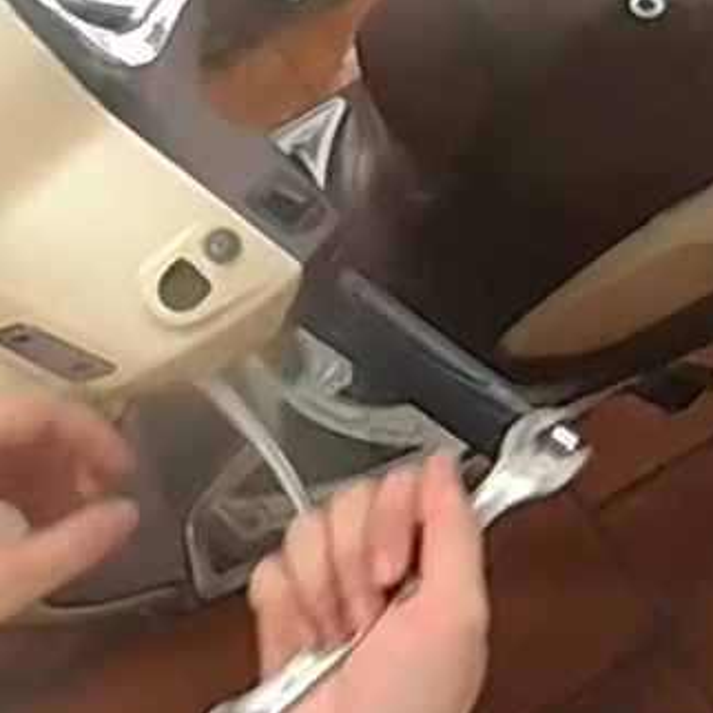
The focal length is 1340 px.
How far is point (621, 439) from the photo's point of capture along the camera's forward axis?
1.593m

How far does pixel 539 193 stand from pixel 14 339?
566 millimetres

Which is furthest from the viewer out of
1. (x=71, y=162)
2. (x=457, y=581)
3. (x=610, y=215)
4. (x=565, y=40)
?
(x=610, y=215)

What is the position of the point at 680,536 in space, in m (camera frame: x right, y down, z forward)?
(0.362, 0.201, 1.564)

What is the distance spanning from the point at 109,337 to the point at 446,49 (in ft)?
1.602

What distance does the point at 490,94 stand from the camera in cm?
95.2

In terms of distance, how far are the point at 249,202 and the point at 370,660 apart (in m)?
0.185

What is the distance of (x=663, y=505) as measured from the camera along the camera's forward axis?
1580 millimetres

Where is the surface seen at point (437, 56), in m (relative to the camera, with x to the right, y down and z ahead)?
(0.058, -0.214, 0.949)

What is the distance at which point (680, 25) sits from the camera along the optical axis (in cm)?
89.4

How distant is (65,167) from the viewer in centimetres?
52.1

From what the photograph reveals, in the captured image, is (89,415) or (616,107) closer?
(89,415)

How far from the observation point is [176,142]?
0.523m

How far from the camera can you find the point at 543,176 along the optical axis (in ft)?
3.327

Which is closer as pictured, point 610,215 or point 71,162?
point 71,162

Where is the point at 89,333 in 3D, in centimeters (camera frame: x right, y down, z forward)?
(-10.8, -0.9, 53.6)

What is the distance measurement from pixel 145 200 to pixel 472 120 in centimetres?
49.1

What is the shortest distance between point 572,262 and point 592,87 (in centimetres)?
19.3

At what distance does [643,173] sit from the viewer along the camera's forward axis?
3.321 feet

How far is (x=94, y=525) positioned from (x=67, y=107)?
165 mm

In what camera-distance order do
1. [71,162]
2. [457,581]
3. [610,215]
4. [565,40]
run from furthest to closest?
[610,215]
[565,40]
[71,162]
[457,581]

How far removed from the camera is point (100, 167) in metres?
0.520

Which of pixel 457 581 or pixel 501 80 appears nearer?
pixel 457 581
